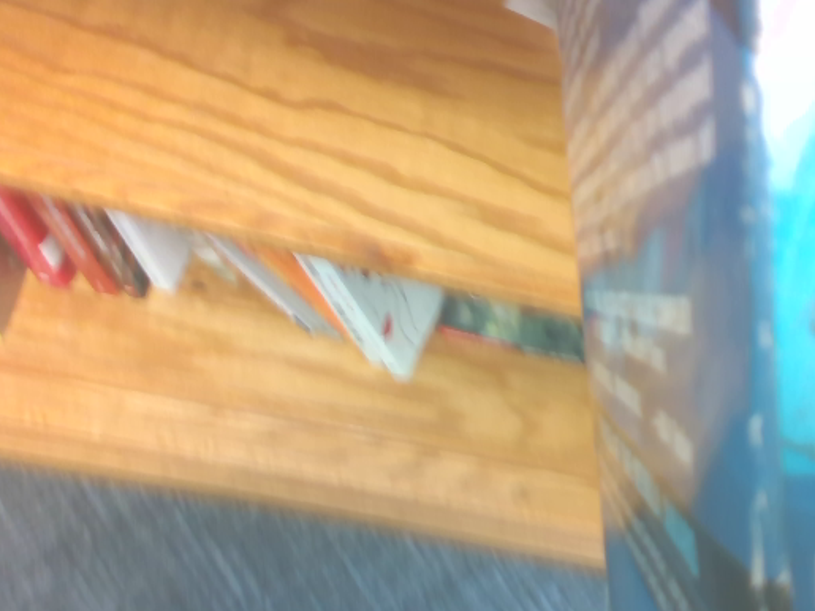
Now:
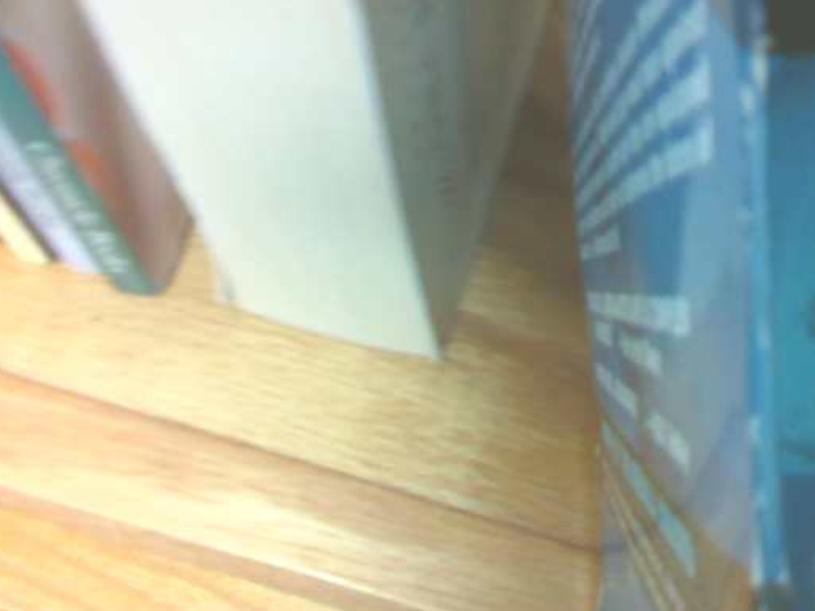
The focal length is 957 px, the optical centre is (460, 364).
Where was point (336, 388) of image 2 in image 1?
out of view
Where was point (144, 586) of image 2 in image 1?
[41, 123]
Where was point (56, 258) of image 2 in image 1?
out of view
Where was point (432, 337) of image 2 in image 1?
out of view
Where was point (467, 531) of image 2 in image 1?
out of view
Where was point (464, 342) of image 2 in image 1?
out of view
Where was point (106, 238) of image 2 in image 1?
out of view
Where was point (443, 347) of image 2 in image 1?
out of view
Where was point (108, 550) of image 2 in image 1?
[8, 98]
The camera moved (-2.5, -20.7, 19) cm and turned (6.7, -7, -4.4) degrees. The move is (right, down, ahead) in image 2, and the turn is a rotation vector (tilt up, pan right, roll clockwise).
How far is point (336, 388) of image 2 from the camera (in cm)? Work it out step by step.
Same point in image 1: out of view, so can't triangulate
Estimated depth ≈ 17.6 cm
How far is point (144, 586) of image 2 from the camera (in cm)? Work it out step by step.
Same point in image 1: (41, 123)
Lens distortion: small
With the camera's turn undone = (41, 123) rotated by (-6.7, 7, 4.4) degrees = (196, 222)
Parallax in y = 222 - 586 = -364 px
Pixels from centre = 222 - 364 = -142 px
Depth = (focal length · move down - pixels from centre · move ahead) / parallax = (957 · (-20.7) - (-142) · 19) / (-364) = (-19809.9 - (-2698)) / (-364) = -17111.9 / (-364) = 47.0 cm
